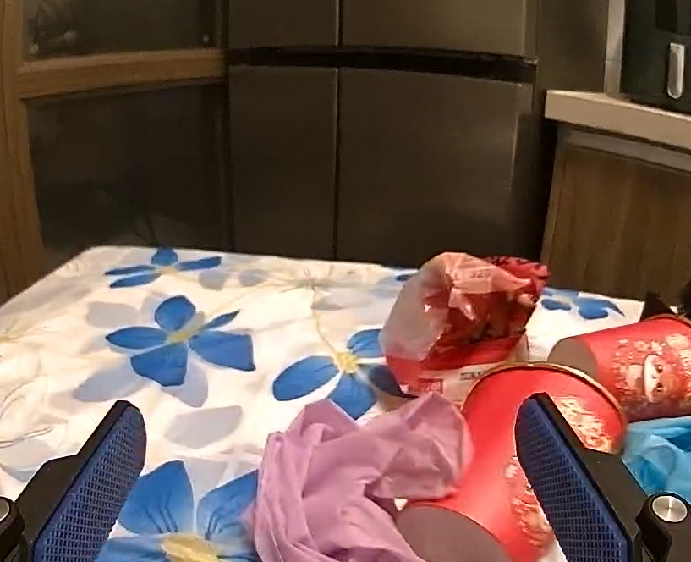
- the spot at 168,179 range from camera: 118.7 cm
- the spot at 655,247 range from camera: 77.4 cm
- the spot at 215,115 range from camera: 122.4 cm
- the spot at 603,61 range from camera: 111.3 cm
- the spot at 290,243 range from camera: 114.0 cm
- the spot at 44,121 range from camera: 87.8 cm
